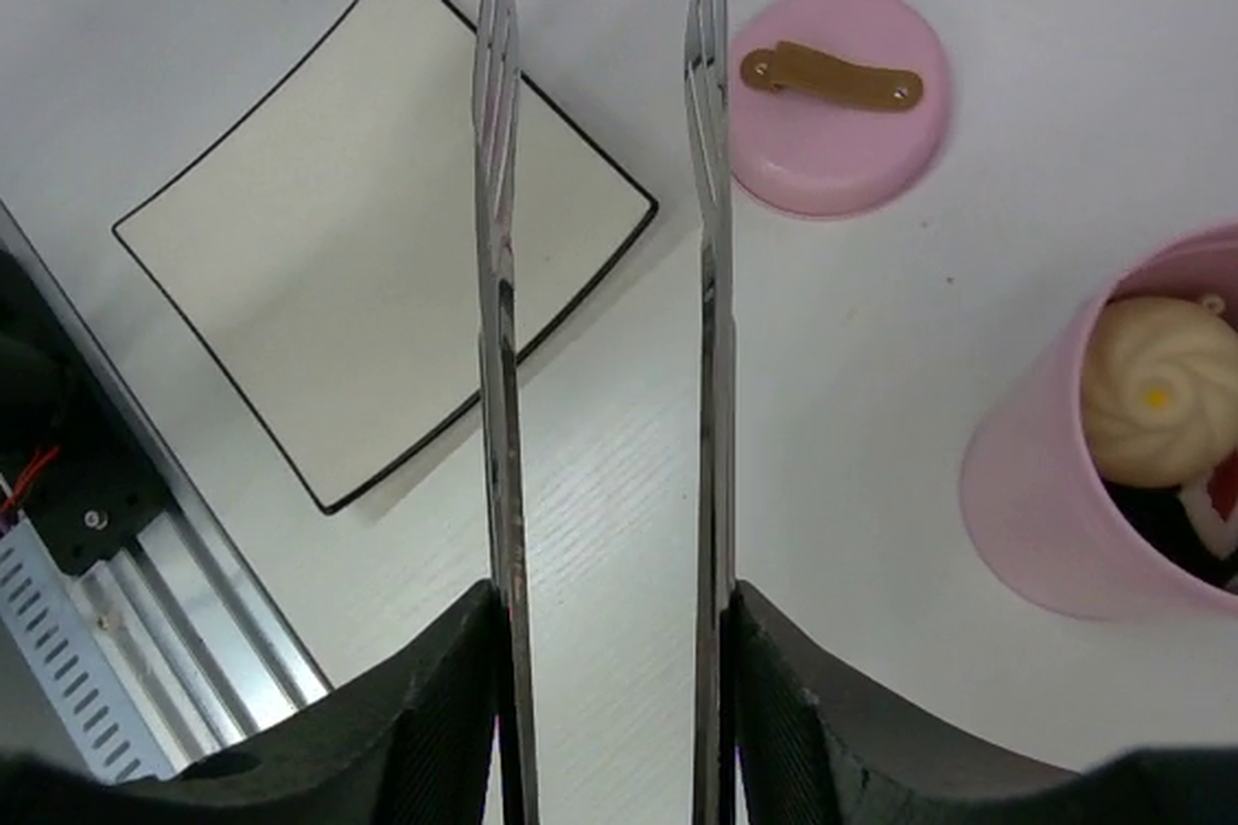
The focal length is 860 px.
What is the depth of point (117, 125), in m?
0.492
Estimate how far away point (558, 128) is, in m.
0.418
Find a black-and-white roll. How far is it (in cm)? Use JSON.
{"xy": [1232, 504], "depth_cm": 27.9}
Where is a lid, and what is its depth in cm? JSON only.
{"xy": [834, 93], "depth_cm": 37.5}
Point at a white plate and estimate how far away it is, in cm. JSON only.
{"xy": [364, 219], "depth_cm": 43.9}
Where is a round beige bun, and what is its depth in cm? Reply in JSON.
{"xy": [1162, 384], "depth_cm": 24.4}
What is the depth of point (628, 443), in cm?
40.1
